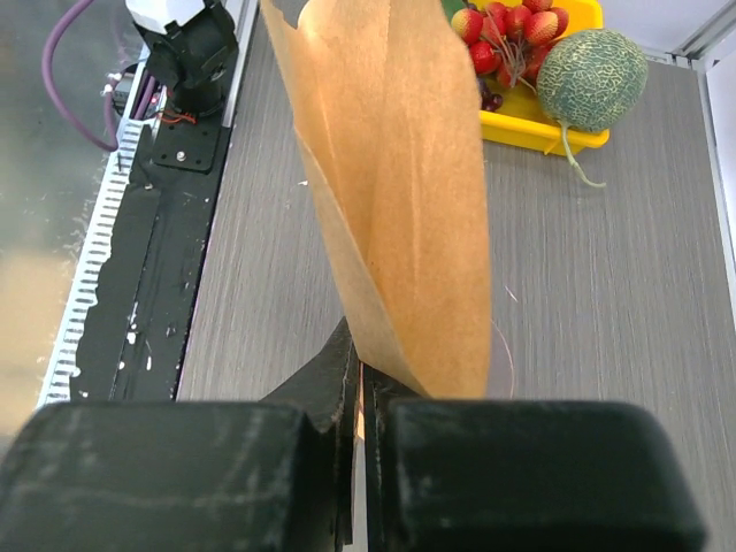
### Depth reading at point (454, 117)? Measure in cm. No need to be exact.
12

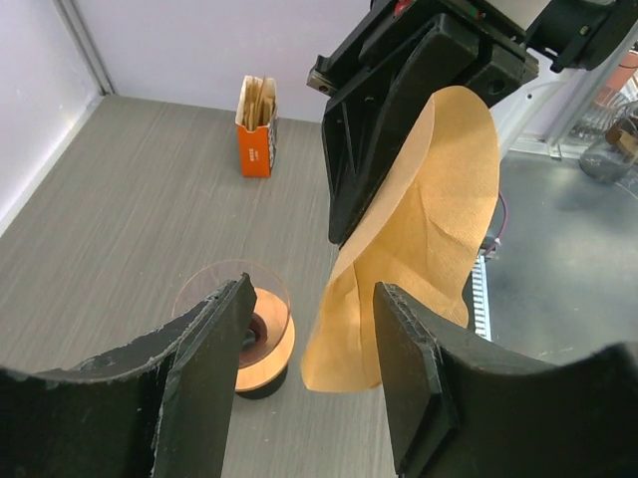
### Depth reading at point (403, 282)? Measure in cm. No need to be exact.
16

